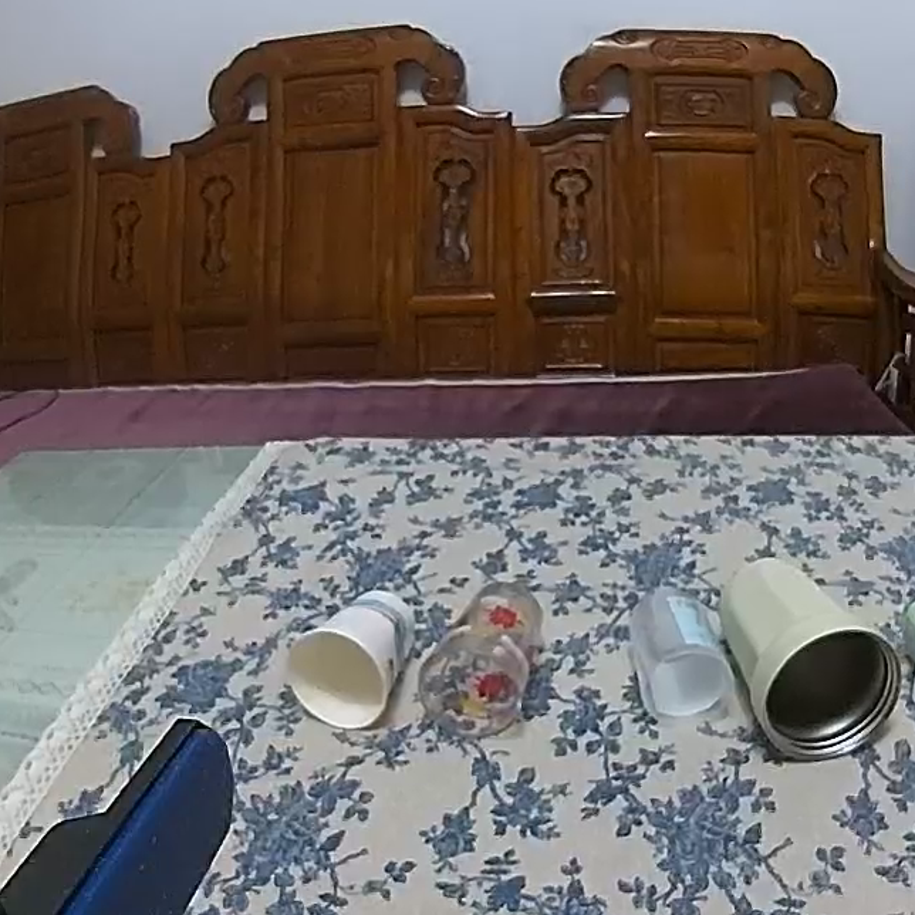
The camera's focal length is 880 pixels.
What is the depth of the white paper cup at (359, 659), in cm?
55.0
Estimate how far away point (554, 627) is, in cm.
64.2
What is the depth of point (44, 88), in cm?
152.6
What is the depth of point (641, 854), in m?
0.437
